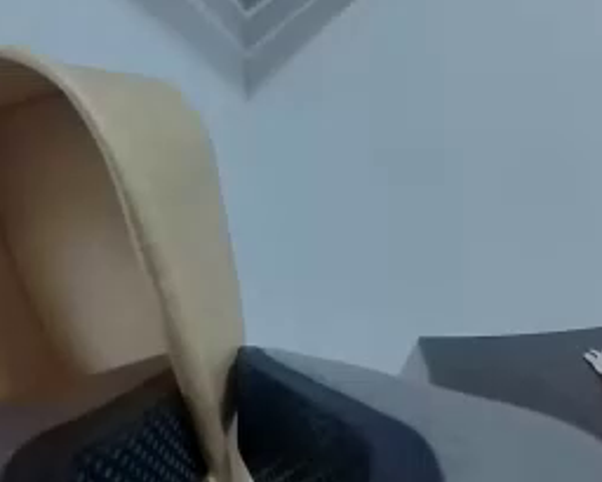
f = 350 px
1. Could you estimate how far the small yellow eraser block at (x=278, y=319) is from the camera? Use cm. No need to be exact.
I don't see the small yellow eraser block anywhere in the frame.
